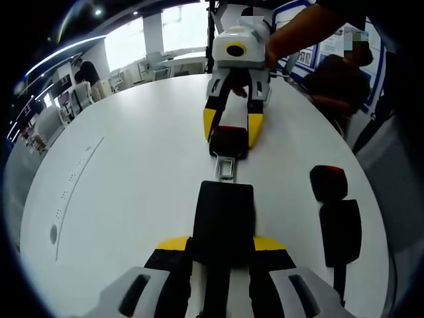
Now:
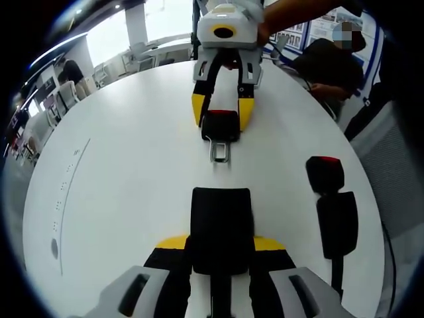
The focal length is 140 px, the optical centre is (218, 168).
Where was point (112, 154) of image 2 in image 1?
[124, 154]
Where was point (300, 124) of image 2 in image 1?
[306, 137]
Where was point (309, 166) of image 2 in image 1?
[312, 175]
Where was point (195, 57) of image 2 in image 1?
[209, 72]
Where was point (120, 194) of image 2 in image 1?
[129, 192]
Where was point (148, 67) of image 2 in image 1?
[163, 77]
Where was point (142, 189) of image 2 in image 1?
[150, 189]
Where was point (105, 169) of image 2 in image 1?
[116, 167]
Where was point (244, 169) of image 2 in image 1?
[250, 177]
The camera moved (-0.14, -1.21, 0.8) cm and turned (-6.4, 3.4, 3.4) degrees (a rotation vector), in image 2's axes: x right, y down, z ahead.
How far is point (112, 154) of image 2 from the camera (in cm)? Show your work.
In image 1: (124, 154)
Lens distortion: too large to triangulate
Depth by eye ≈ 18.3 cm
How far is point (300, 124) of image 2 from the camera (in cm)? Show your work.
In image 1: (306, 137)
Lens distortion: too large to triangulate
Depth by eye ≈ 21.3 cm
